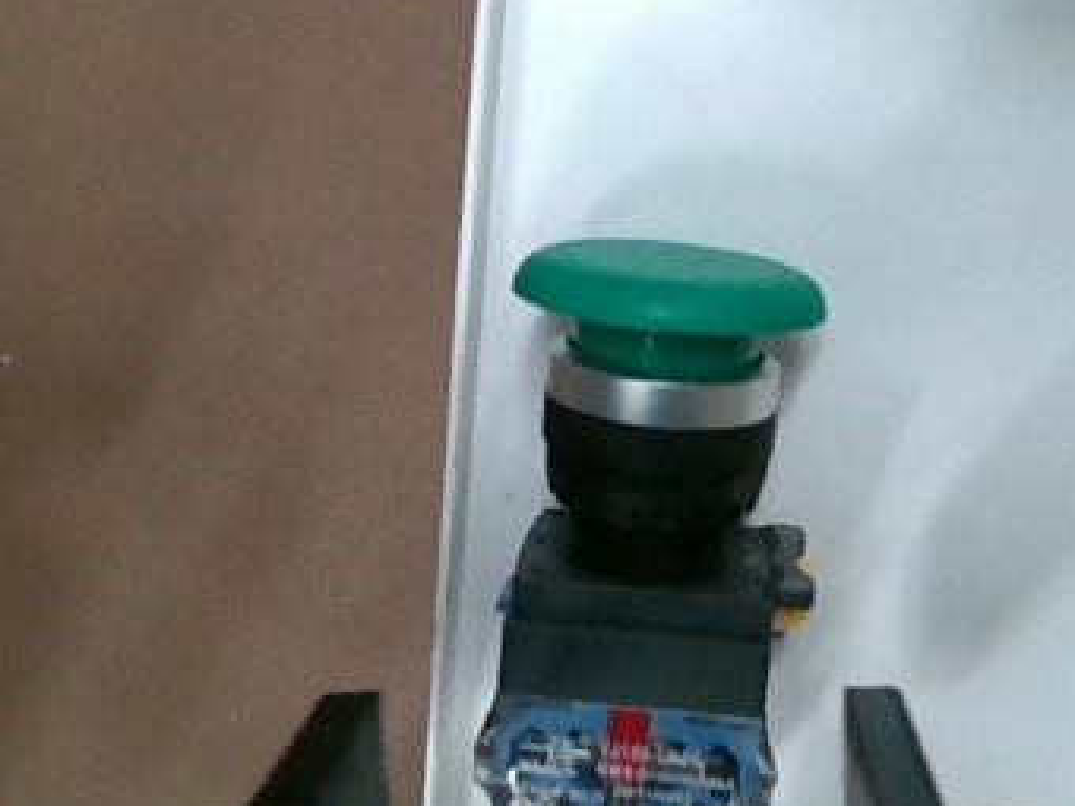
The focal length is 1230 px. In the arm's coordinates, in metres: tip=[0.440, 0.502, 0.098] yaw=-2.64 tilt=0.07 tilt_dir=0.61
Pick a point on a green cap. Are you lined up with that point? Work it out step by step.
Green cap: at (687, 314)
Going straight down, the gripper lands at: (610, 740)
Offset right in the picture ≈ 0.012 m
Offset up in the picture ≈ 0.059 m
Picture right, in the arm's axes = (cos(yaw), sin(yaw)) = (cos(-2.64), sin(-2.64)) = (-0.877, -0.481)
Picture up, in the arm's axes = (-sin(yaw), cos(yaw)) = (0.481, -0.877)
Move = offset right × picture right + offset up × picture up = 0.012 × (-0.877, -0.481) + 0.059 × (0.481, -0.877) = (0.018, -0.058) m
Target = tip + move = (0.440, 0.502) + (0.018, -0.058) = (0.458, 0.444) m
Length of the move = √(0.018² + (-0.058)²) = 0.061 m
Lined up (within 0.02 m)? 0.061 ≥ 0.02, so no
